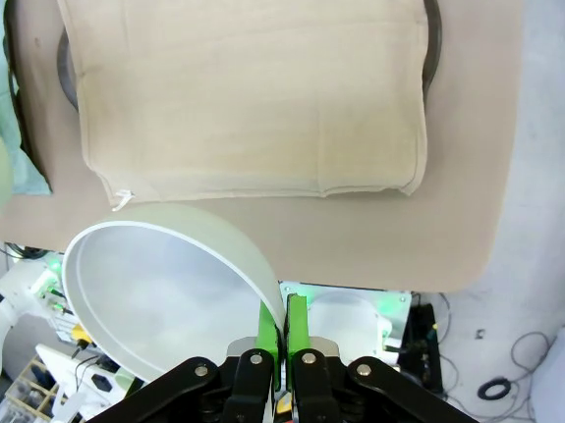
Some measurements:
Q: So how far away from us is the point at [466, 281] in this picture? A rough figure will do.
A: 41 centimeters
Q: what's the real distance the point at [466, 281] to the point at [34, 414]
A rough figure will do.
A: 333 centimeters
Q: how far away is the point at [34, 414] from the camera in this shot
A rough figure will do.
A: 214 centimeters
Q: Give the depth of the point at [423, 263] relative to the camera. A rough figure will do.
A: 41 centimeters
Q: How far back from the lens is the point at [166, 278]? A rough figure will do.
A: 17 centimeters
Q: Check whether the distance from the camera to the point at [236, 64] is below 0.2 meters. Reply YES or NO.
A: NO
